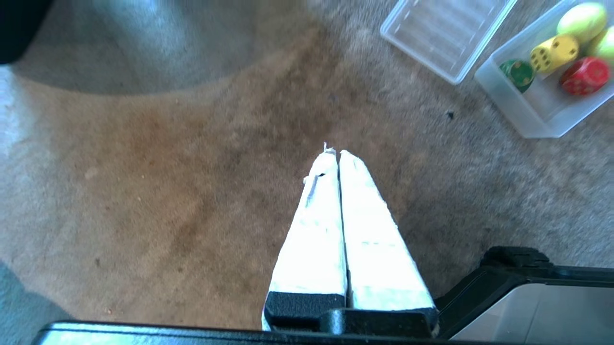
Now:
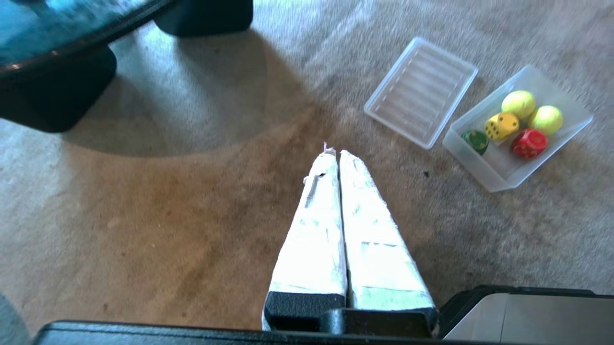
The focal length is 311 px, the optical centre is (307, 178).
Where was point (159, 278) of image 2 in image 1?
[149, 233]
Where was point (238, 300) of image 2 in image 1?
[236, 255]
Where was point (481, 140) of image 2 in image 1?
[526, 74]
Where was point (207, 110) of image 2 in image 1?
[185, 33]
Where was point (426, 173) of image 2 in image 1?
[450, 114]
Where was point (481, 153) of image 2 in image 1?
[523, 91]
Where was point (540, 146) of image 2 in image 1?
[600, 82]
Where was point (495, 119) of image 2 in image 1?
[548, 44]
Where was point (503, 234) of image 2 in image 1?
[532, 186]
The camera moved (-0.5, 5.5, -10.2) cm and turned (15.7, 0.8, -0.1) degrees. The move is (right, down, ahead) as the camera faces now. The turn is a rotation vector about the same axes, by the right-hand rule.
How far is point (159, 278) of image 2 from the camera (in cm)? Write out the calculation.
Same point in image 1: (149, 233)
Lens distortion: small
With the camera's turn undone = (149, 233) rotated by (-15.7, -0.8, 0.1) degrees = (128, 328)
Disparity in y = 328 - 278 = 50 px
Pixels from centre = 328 - 178 = 150 px
Depth = (focal length * move down - pixels from centre * move ahead) / disparity = (311 * 5.5 - 150 * (-10.2)) / 50 = (1710.5 - (-1530)) / 50 = 3240.5 / 50 = 64.8 cm
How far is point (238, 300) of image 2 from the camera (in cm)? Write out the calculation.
Same point in image 1: (236, 255)
Lens distortion: small
With the camera's turn undone = (236, 255) rotated by (-15.7, -0.8, 0.1) degrees = (223, 355)
Disparity in y = 355 - 300 = 55 px
Pixels from centre = 355 - 178 = 177 px
Depth = (focal length * move down - pixels from centre * move ahead) / disparity = (311 * 5.5 - 177 * (-10.2)) / 55 = (1710.5 - (-1805.4)) / 55 = 3515.9 / 55 = 63.9 cm
